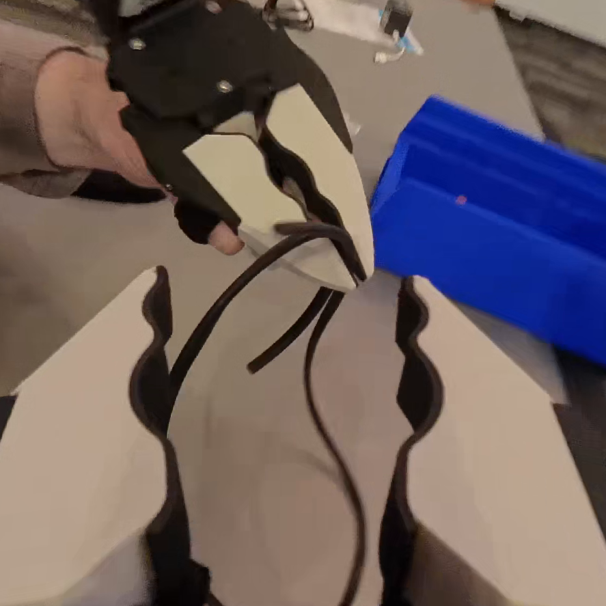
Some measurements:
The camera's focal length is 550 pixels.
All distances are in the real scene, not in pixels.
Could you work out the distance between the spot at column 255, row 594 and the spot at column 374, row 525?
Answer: 91 millimeters.
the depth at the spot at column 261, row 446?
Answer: 366 millimeters.
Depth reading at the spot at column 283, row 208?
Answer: 239 millimeters.
